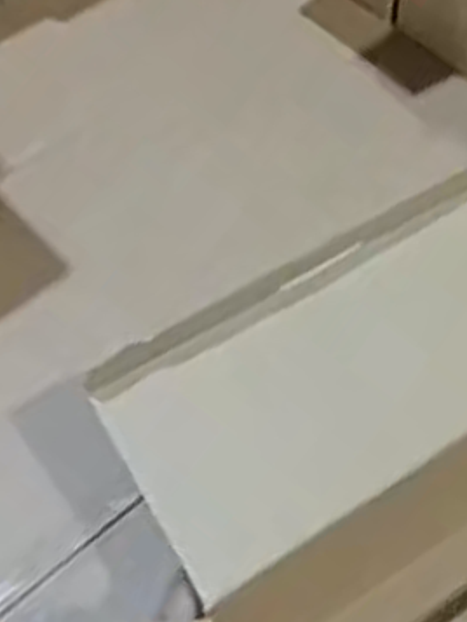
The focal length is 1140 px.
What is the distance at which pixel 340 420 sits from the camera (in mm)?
451

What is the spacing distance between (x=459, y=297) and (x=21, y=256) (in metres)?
0.301

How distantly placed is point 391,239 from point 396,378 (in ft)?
0.194

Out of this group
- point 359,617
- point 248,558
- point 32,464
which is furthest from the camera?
point 32,464

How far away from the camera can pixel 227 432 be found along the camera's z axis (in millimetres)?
444

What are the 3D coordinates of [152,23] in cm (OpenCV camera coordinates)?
(-5.4, -19.2, 75.9)

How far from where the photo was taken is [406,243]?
0.471 meters

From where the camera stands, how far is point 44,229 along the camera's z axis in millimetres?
677

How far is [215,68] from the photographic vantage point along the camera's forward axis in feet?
2.419

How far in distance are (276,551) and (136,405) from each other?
75mm

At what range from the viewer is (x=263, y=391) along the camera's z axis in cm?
45.0

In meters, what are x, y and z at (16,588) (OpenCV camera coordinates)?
(-0.094, 0.121, 0.534)

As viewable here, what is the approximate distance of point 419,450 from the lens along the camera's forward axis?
45.3 centimetres

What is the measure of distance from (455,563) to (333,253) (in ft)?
0.536

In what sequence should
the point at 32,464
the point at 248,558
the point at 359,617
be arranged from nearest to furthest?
the point at 248,558 < the point at 359,617 < the point at 32,464

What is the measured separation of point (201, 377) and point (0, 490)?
16.0 cm

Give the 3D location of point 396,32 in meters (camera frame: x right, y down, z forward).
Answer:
(0.109, -0.188, 0.751)

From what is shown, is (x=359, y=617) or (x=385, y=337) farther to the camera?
(x=359, y=617)

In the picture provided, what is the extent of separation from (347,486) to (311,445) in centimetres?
2.1

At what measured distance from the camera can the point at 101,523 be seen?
0.548m

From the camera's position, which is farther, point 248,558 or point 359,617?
point 359,617

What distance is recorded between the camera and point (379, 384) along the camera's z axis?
455 mm
